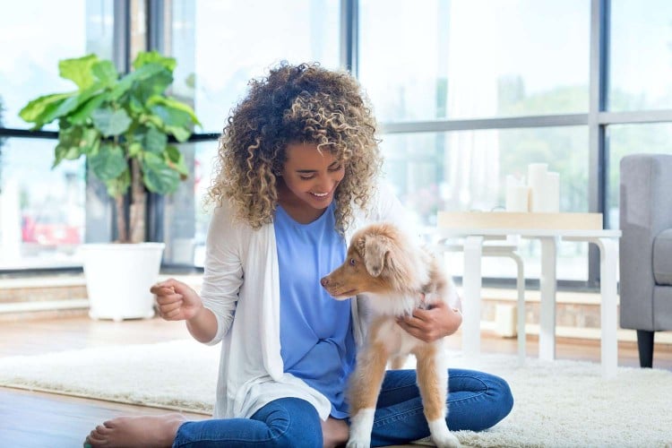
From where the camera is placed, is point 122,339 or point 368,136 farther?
point 122,339

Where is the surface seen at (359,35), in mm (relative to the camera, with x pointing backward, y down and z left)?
(-5344, -1126, -142)

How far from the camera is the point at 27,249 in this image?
5.59m

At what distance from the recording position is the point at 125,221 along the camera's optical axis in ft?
19.5

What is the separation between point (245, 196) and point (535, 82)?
10.4 ft

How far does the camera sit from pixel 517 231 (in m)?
3.38

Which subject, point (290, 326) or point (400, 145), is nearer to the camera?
point (290, 326)

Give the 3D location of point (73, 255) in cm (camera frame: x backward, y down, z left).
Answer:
(-584, 21, 172)

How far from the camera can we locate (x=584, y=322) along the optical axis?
14.7 feet

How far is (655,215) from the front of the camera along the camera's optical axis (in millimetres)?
3525

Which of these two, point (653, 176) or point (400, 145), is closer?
point (653, 176)

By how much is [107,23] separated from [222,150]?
430cm

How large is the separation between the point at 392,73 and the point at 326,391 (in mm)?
3419

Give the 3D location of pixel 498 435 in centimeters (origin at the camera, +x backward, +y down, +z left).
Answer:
(-223, 53, -41)

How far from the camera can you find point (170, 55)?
6.14m

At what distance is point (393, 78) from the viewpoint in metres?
5.22

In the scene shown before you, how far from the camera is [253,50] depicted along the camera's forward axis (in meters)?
5.78

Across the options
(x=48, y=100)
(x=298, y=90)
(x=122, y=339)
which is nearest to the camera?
(x=298, y=90)

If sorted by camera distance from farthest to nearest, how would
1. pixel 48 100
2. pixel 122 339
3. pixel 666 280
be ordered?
1. pixel 48 100
2. pixel 122 339
3. pixel 666 280

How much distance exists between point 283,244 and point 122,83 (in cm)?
358

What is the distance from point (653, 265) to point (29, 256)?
3812 mm

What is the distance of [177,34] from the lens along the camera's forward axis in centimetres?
612

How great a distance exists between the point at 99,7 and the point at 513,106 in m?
2.88
